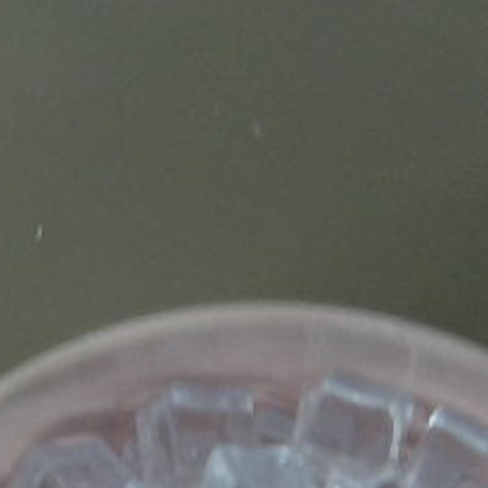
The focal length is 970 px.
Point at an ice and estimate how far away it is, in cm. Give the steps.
Pixel: (197, 415)
Endpoints: (137, 435), (254, 435)
Size in the image = 254 - 137 = 117 px
True size ≈ 2.8 cm
Depth = focal length * true size / size in the image = 970 * 2.8 / 117 = 23.2 cm
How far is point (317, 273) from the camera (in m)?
0.28
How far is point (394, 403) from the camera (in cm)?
22.3
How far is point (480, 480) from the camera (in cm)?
22.5
